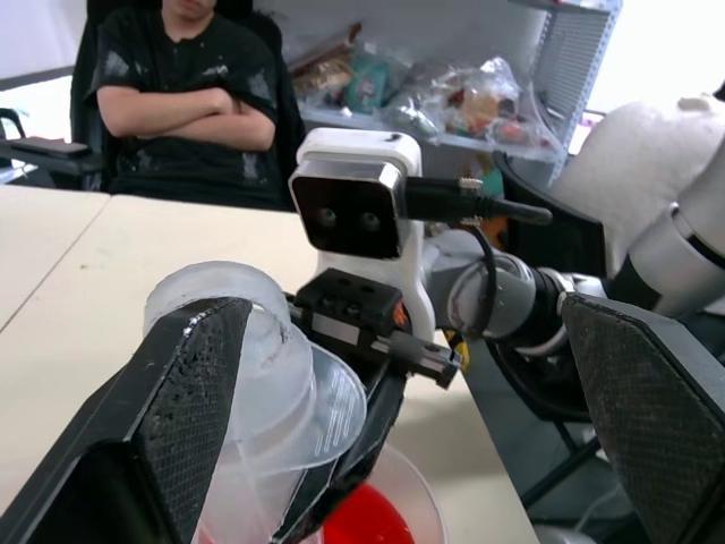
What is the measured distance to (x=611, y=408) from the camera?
82mm

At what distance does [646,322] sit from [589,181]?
3.204 ft

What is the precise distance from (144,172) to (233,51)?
35.9 centimetres

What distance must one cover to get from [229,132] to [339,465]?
1.04m

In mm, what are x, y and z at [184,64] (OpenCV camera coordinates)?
(-407, -494, 1027)

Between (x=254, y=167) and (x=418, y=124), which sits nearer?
(x=254, y=167)

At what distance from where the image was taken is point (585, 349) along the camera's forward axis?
91mm

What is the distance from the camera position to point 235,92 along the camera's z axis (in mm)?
1048

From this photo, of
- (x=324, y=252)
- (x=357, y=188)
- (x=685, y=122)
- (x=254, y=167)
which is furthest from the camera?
(x=254, y=167)

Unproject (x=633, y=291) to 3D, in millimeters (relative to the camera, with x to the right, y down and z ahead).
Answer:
(196, 11, 317)

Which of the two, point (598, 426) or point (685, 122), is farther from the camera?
point (685, 122)

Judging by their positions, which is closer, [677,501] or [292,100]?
[677,501]

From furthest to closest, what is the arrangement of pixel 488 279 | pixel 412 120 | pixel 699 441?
1. pixel 412 120
2. pixel 488 279
3. pixel 699 441

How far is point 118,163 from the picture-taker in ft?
3.42

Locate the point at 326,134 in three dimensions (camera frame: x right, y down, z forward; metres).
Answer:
(-0.013, -0.055, 0.173)

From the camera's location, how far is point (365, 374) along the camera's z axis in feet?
0.56

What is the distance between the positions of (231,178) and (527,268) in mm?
895

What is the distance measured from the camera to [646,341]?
0.237ft

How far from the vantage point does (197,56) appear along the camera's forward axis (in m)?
1.03

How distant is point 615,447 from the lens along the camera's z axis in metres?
0.08

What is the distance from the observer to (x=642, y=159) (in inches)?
34.16

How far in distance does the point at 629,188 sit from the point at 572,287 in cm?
67.9

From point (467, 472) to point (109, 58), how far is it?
1.12 meters
